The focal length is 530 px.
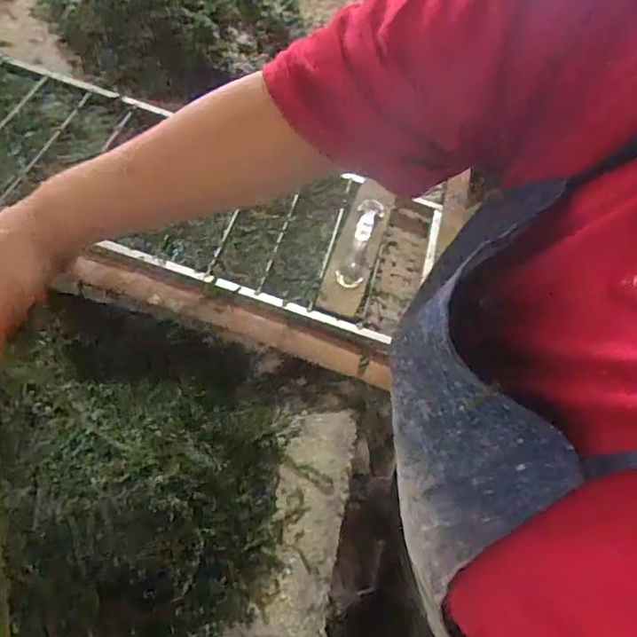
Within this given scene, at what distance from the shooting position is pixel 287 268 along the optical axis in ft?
2.127

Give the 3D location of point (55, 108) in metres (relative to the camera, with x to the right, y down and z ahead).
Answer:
(-0.350, -0.279, 0.704)

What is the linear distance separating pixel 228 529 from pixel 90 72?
647mm

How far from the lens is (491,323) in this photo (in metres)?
0.283

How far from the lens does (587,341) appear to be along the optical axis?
230 millimetres

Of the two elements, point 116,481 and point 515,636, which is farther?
point 116,481

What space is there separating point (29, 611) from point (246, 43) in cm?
74.4

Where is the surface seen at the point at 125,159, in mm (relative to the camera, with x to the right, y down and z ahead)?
(-125, -103, 343)

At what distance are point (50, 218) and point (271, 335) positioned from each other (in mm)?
302

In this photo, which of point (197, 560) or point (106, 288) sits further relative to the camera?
point (106, 288)

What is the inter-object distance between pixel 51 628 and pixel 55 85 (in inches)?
25.88

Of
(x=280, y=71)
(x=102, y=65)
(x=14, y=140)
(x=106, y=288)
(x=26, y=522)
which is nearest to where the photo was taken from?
(x=280, y=71)

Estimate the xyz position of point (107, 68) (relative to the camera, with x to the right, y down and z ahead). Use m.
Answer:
(-0.300, -0.355, 0.754)

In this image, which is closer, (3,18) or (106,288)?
(106,288)

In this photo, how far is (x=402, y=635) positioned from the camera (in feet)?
3.564

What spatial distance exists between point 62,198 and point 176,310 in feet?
0.886

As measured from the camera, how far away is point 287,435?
59.3 centimetres

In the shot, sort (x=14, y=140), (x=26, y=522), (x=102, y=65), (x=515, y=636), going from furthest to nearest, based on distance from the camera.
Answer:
(x=102, y=65) → (x=14, y=140) → (x=26, y=522) → (x=515, y=636)

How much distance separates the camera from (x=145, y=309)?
60.9cm

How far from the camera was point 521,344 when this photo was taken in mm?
264

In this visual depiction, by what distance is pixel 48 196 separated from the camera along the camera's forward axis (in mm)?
342

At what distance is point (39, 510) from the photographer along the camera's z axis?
430 mm

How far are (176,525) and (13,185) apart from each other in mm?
447
